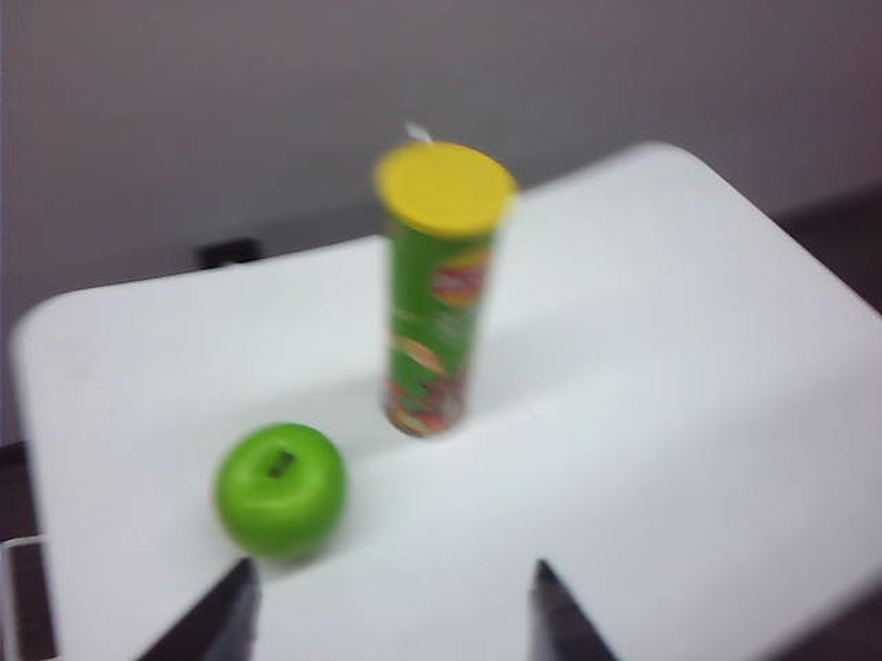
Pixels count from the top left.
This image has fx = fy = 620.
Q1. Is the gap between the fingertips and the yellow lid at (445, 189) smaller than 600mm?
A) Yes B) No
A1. A

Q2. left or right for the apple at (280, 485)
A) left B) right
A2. A

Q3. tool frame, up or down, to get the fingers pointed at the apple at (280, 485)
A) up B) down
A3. B

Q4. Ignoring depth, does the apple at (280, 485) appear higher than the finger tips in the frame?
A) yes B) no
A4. A

